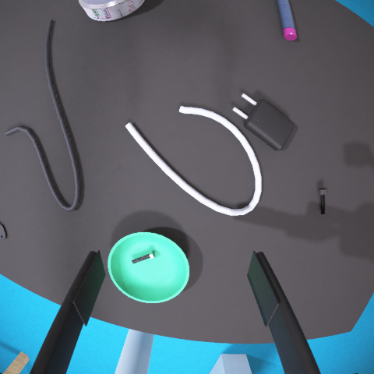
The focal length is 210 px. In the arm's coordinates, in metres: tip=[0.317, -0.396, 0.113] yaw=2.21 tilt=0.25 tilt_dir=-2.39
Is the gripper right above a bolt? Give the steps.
Bolt: pixel (144, 257)
Where the gripper would land: (179, 214)
Offset right in the image ≈ -0.037 m
Offset up in the image ≈ -0.046 m
Image right, in the arm's axes = (cos(yaw), sin(yaw)) = (cos(2.21), sin(2.21)) = (-0.597, 0.803)
Image up, in the arm's axes = (-sin(yaw), cos(yaw)) = (-0.803, -0.597)
Move = offset right · image right + offset up · image up = -0.037 · (-0.597, 0.803) + (-0.046) · (-0.803, -0.597) = (0.059, -0.002) m
New position = tip + move = (0.317, -0.396) + (0.059, -0.002) = (0.376, -0.398) m
Length of the move = √(0.059² + (-0.002)²) = 0.059 m
Lined up (within 0.02 m)? 0.059 ≥ 0.02, so no
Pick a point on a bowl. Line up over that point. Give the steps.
Bowl: pixel (148, 272)
Where the gripper would land: (179, 214)
Offset right in the image ≈ -0.035 m
Offset up in the image ≈ -0.069 m
Image right, in the arm's axes = (cos(yaw), sin(yaw)) = (cos(2.21), sin(2.21)) = (-0.597, 0.803)
Image up, in the arm's axes = (-sin(yaw), cos(yaw)) = (-0.803, -0.597)
Move = offset right · image right + offset up · image up = -0.035 · (-0.597, 0.803) + (-0.069) · (-0.803, -0.597) = (0.076, 0.013) m
New position = tip + move = (0.317, -0.396) + (0.076, 0.013) = (0.393, -0.383) m
Length of the move = √(0.076² + 0.013²) = 0.077 m
Lined up before moving (within 0.02 m)? 0.077 ≥ 0.02, so no
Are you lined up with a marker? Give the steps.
Marker: pixel (287, 19)
Where the gripper would land: (179, 214)
Offset right in the image ≈ 0.133 m
Offset up in the image ≈ 0.241 m
Image right, in the arm's axes = (cos(yaw), sin(yaw)) = (cos(2.21), sin(2.21)) = (-0.597, 0.803)
Image up, in the arm's axes = (-sin(yaw), cos(yaw)) = (-0.803, -0.597)
Move = offset right · image right + offset up · image up = 0.133 · (-0.597, 0.803) + 0.241 · (-0.803, -0.597) = (-0.273, -0.037) m
New position = tip + move = (0.317, -0.396) + (-0.273, -0.037) = (0.044, -0.433) m
Length of the move = √((-0.273)² + (-0.037)²) = 0.275 m
Lined up (within 0.02 m)? 0.275 ≥ 0.02, so no
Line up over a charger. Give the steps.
Charger: pixel (267, 123)
Where the gripper would land: (179, 214)
Offset right in the image ≈ 0.088 m
Offset up in the image ≈ 0.097 m
Image right, in the arm's axes = (cos(yaw), sin(yaw)) = (cos(2.21), sin(2.21)) = (-0.597, 0.803)
Image up, in the arm's axes = (-sin(yaw), cos(yaw)) = (-0.803, -0.597)
Move = offset right · image right + offset up · image up = 0.088 · (-0.597, 0.803) + 0.097 · (-0.803, -0.597) = (-0.130, 0.013) m
New position = tip + move = (0.317, -0.396) + (-0.130, 0.013) = (0.187, -0.383) m
Length of the move = √((-0.130)² + 0.013²) = 0.131 m
Lined up before moving (within 0.02 m)? 0.131 ≥ 0.02, so no
